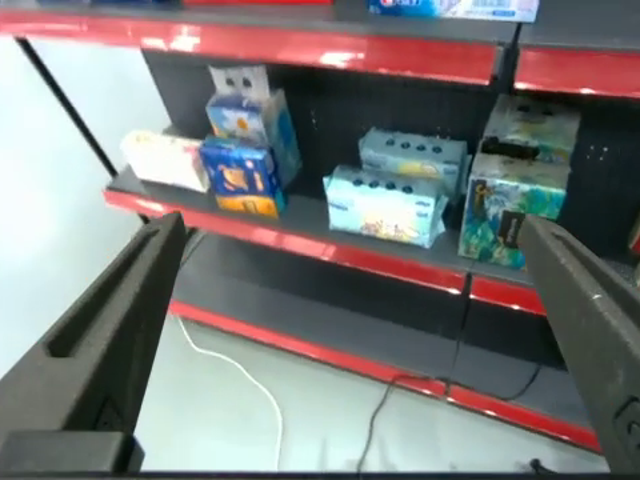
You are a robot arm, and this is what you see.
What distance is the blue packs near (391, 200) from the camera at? 75.7 cm.
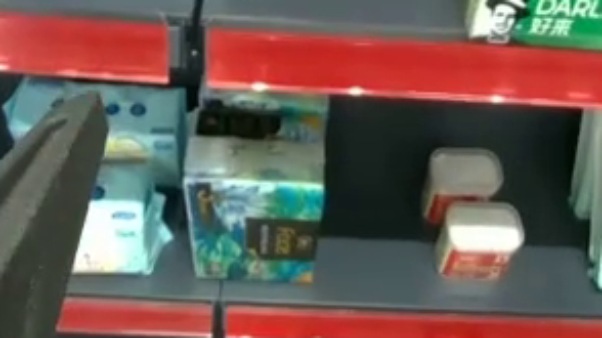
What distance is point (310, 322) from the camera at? 75.7 cm.
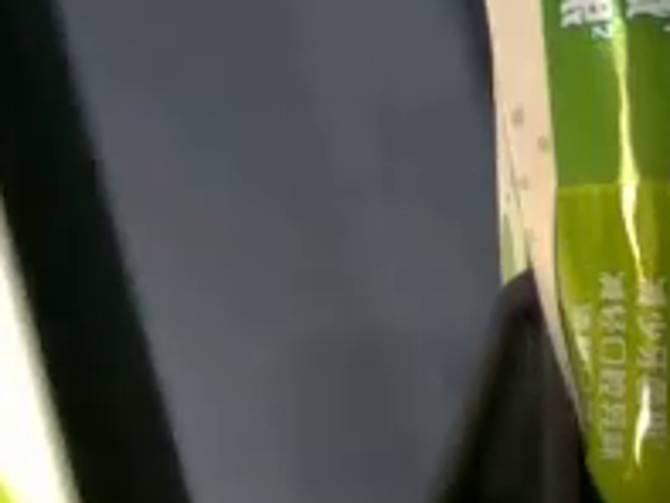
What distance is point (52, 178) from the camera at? 24.4 cm.
